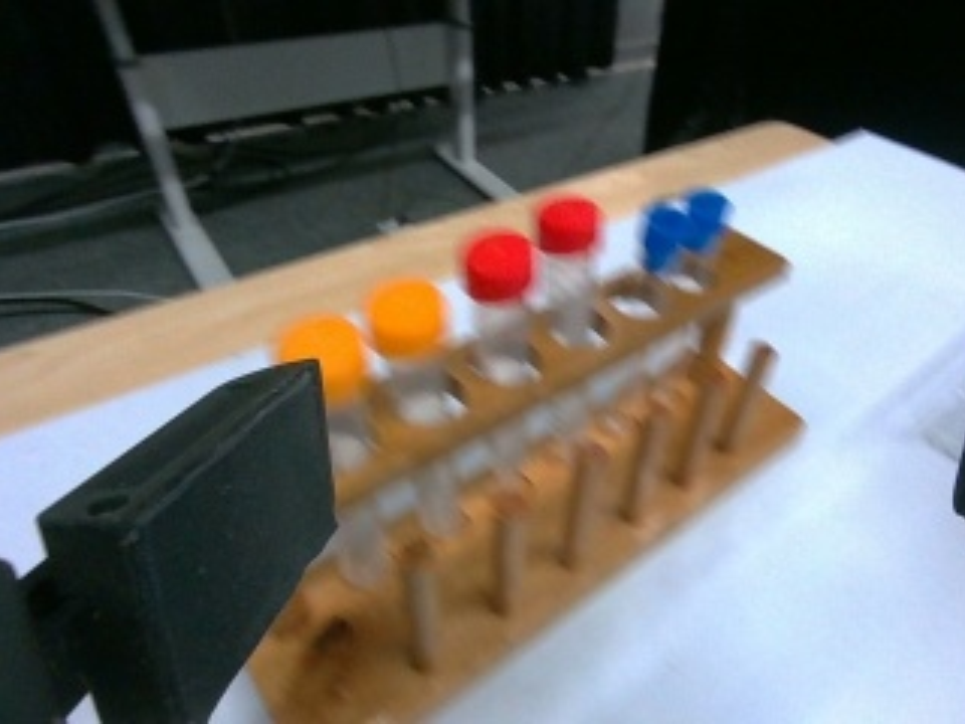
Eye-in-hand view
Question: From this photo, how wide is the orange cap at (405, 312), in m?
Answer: 0.019 metres

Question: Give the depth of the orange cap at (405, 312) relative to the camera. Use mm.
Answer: 164 millimetres

